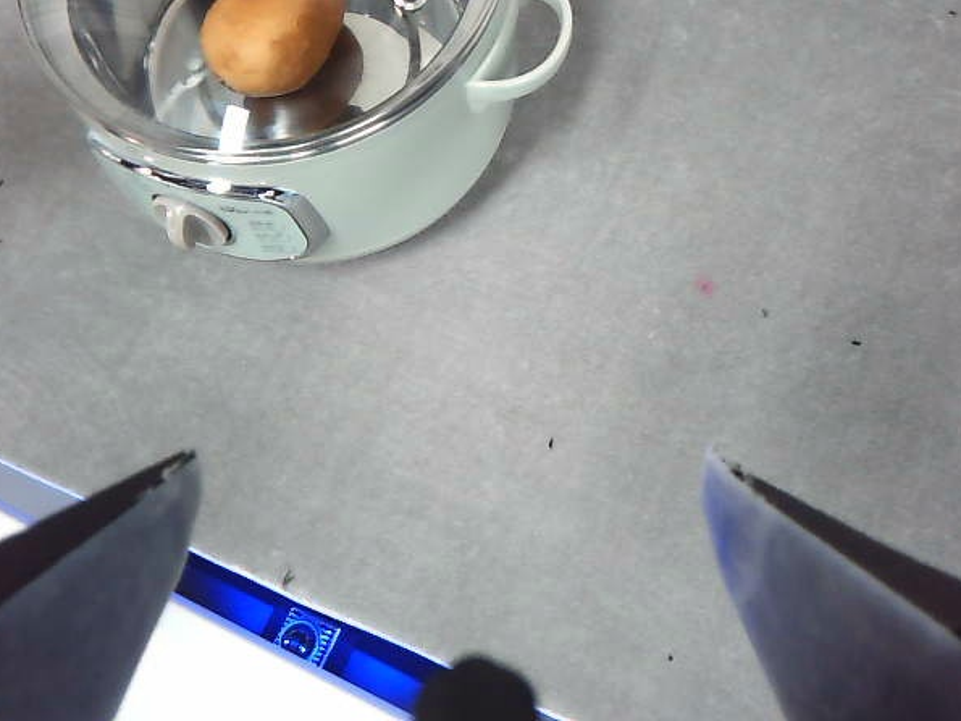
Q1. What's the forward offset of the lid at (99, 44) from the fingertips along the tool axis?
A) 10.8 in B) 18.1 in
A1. A

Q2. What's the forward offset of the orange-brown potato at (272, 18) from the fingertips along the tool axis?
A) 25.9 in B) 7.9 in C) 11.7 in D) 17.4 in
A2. C

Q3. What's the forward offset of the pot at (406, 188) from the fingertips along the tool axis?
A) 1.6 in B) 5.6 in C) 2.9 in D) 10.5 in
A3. D

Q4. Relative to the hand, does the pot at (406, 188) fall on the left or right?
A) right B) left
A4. B

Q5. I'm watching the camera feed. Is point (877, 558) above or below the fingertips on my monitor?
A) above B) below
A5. B

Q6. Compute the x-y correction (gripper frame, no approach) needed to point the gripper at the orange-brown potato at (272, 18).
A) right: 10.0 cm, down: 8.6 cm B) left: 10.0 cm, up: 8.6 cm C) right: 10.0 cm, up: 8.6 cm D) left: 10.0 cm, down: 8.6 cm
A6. B

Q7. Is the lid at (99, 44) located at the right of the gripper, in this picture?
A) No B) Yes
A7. A

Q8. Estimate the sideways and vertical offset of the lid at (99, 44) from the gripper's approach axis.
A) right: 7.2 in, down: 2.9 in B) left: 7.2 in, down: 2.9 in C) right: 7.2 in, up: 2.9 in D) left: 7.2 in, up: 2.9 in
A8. D

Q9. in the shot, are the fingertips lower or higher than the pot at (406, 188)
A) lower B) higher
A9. A

